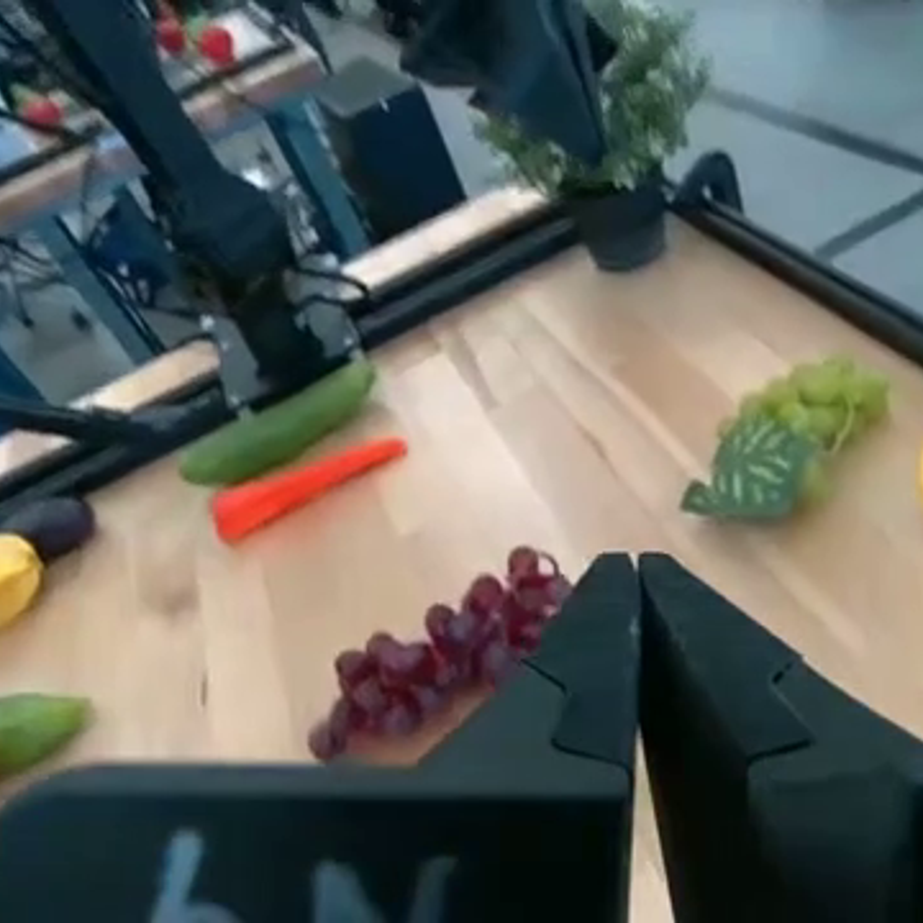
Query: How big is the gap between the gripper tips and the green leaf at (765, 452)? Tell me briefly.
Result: Around 344 mm, I'd say.
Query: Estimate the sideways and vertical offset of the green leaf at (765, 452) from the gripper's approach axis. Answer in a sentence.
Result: It's 109 mm right and 95 mm down.
